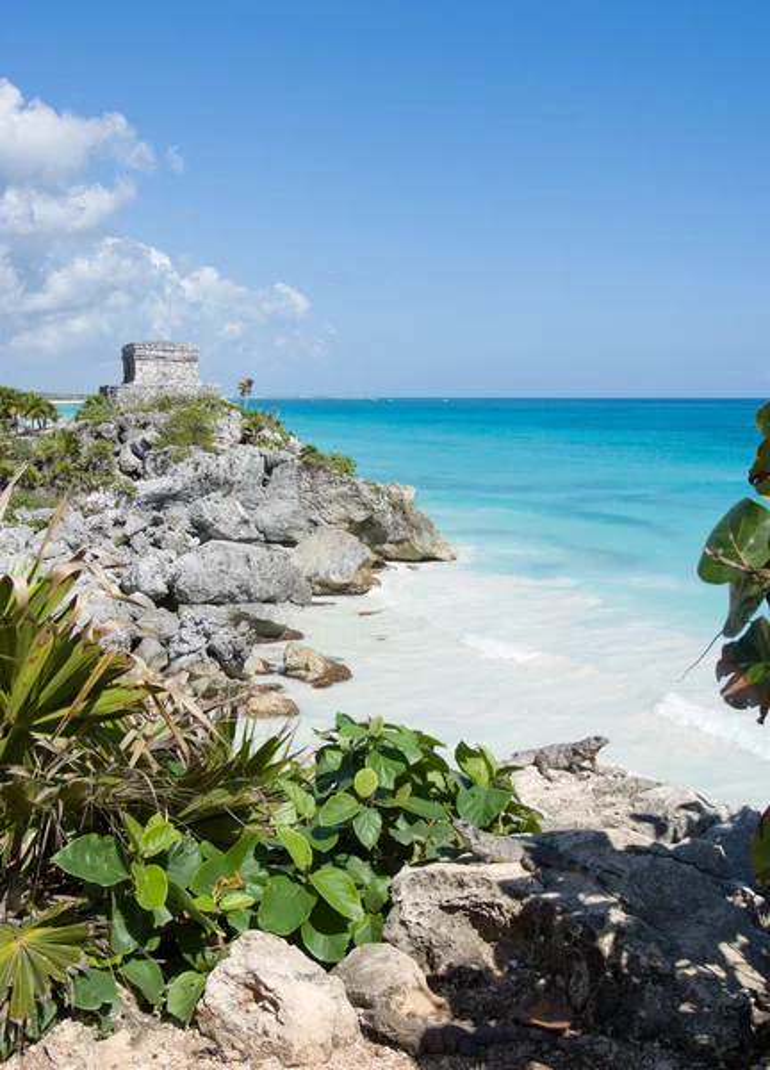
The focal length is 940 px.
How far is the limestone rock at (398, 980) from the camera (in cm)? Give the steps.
Edge pixels: (334, 970), (449, 1017)
Actual size ≈ 37.8 cm
Apparent size = √((449 − 334)² + (1017 − 970)²) = 124 px
Depth = focal length × actual size / apparent size = 940 × 37.8 / 124 = 286.5 cm
